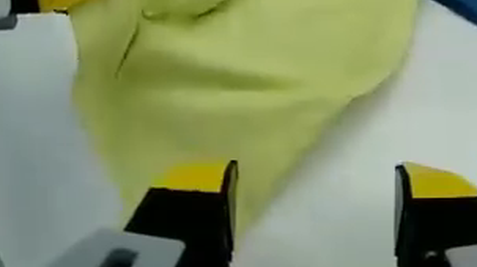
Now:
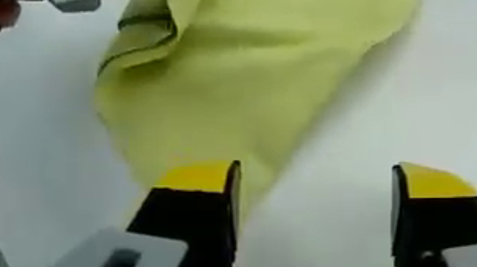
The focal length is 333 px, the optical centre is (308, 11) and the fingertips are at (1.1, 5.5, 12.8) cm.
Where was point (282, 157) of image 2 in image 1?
[262, 200]
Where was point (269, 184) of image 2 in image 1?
[258, 217]
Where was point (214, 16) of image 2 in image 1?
[202, 54]
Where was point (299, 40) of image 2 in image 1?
[287, 85]
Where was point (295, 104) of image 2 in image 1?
[278, 150]
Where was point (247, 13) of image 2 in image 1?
[237, 53]
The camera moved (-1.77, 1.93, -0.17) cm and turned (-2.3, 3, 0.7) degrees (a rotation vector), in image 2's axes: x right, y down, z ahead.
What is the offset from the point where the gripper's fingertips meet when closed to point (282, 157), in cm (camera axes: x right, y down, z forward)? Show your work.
Match in image 1: (262, 200)
Lens distortion: too large to triangulate
Depth by eye ≈ 14.5 cm
Right of the camera ≈ -1.2 cm
Down from the camera ≈ 6.9 cm
From the fingertips = (right, down, depth) − fingertips = (-1.2, 6.9, 14.5) − (1.1, 5.5, 12.8) = (-2.3, 1.4, 1.7) cm
Between the fingers? no
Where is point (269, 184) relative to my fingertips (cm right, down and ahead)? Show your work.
Match in image 1: (258, 217)
Lens distortion: too large to triangulate
Depth by eye ≈ 13.7 cm
Right of the camera ≈ -1.8 cm
Down from the camera ≈ 8.0 cm
From the fingertips = (right, down, depth) − fingertips = (-1.8, 8.0, 13.7) − (1.1, 5.5, 12.8) = (-2.9, 2.5, 0.9) cm
Between the fingers? no
